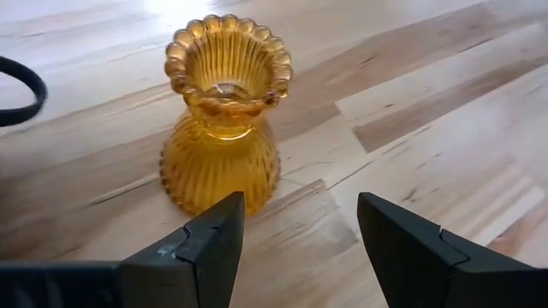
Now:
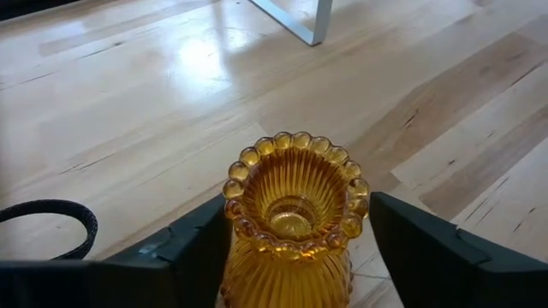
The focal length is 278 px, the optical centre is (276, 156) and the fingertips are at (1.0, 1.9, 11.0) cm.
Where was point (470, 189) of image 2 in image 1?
[395, 130]
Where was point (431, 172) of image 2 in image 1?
[369, 110]
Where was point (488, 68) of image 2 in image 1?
[447, 31]
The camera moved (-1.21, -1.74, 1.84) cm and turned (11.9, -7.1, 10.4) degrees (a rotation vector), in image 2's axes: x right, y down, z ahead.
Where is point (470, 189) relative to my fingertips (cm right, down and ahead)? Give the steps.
Same point in image 1: (395, 130)
Lens distortion: small
Corrected for the turn = (395, 130) rotated by (-11.9, 7.1, -10.4) degrees = (435, 162)
Disparity in x = 435 - 470 = -35 px
Pixels from centre = 435 - 276 = 159 px
Depth = (focal length * move right - pixels from centre * move ahead) / disparity = (278 * (-1.21) - 159 * 1.84) / (-35) = (-336.38 - 292.56) / (-35) = -628.94 / (-35) = 18.0 cm
Right of the camera: about 12.8 cm
Down from the camera: about 2.2 cm
From the fingertips = (right, down, depth) - fingertips = (12.8, 2.2, 18.0) - (1.0, 1.9, 11.0) = (11.8, 0.3, 7.0) cm
Between the fingers? no
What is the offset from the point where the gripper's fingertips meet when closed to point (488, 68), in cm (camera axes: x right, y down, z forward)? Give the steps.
Same point in image 1: (447, 31)
Lens distortion: small
Corrected for the turn = (447, 31) rotated by (-11.9, 7.1, -10.4) degrees = (460, 57)
Disparity in x = 460 - 488 = -28 px
Pixels from centre = 460 - 276 = 184 px
Depth = (focal length * move right - pixels from centre * move ahead) / disparity = (278 * (-1.21) - 184 * 1.84) / (-28) = (-336.38 - 338.56) / (-28) = -674.94 / (-28) = 24.1 cm
Right of the camera: about 18.7 cm
Down from the camera: about -7.7 cm
From the fingertips = (right, down, depth) - fingertips = (18.7, -7.7, 24.1) - (1.0, 1.9, 11.0) = (17.7, -9.6, 13.1) cm
Between the fingers? no
